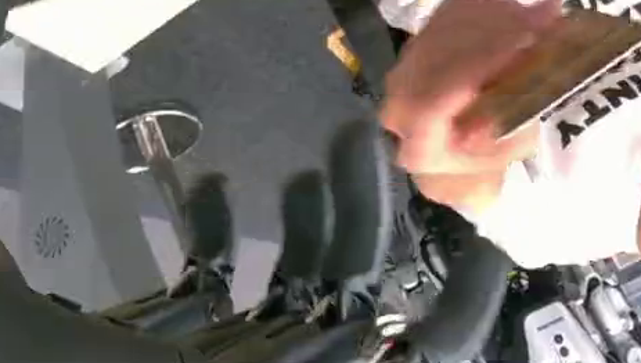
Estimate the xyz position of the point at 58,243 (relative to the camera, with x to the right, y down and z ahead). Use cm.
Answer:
(-56.3, 13.6, 134.4)

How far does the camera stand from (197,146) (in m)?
2.288

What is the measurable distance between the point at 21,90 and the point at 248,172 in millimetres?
1193

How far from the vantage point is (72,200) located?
135.7 centimetres

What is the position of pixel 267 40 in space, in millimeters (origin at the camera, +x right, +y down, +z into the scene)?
(-161, -444, 1976)

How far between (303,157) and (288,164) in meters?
0.076

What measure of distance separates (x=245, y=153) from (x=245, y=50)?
24.05 inches

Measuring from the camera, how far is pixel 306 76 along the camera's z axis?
7.313 ft

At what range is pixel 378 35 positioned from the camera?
813 millimetres

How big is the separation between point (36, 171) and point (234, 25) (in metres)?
0.735

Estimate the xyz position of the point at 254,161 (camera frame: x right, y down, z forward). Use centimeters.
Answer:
(-27.3, -8.0, 258.8)

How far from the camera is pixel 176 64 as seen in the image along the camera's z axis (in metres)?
1.874

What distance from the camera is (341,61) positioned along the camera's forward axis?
7.354ft

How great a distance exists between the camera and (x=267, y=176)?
2.779m

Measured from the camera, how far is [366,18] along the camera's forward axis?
795 millimetres

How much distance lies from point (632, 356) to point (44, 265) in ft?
5.714

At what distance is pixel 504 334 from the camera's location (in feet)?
5.974
